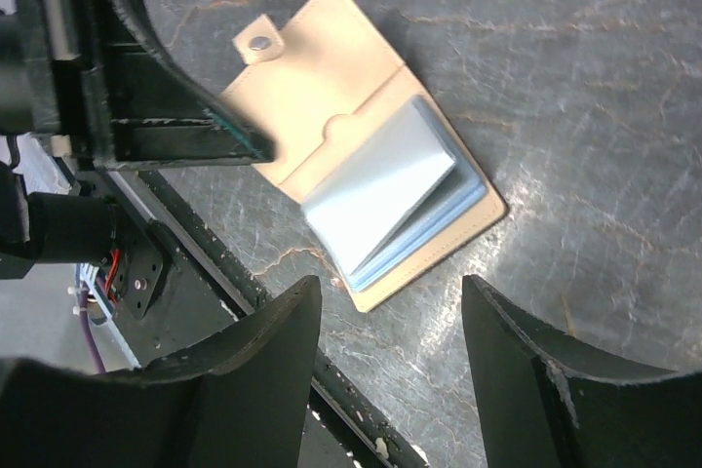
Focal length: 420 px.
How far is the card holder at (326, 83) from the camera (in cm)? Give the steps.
Actual size ≈ 10.3 cm
Edges: (281, 189), (423, 86)
Size in pixels = √((423 - 281)² + (189 - 86)²) = 175 px
Distance from the camera = focal length × actual size / size in pixels = 420 × 10.3 / 175 = 24.7 cm
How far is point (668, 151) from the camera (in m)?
0.173
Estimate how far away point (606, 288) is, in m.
0.183
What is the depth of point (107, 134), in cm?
20.7
